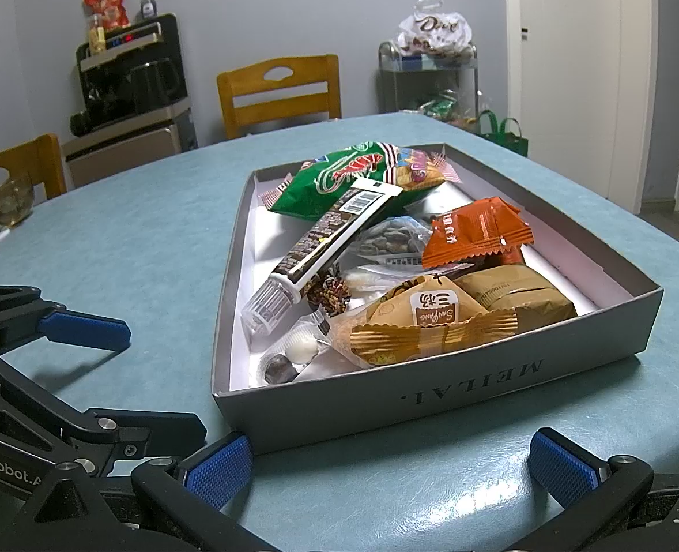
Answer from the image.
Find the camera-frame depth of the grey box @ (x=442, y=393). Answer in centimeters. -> Somewhere near 14.9 centimeters.
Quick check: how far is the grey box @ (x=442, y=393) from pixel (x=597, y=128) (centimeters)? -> Around 238.2 centimeters, point to point.
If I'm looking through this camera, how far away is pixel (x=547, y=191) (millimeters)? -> 374 millimeters.
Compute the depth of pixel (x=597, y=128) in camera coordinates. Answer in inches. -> Its depth is about 75.6 inches.
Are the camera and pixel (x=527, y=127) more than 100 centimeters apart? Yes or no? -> Yes
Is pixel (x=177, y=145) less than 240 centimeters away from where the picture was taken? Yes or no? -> Yes
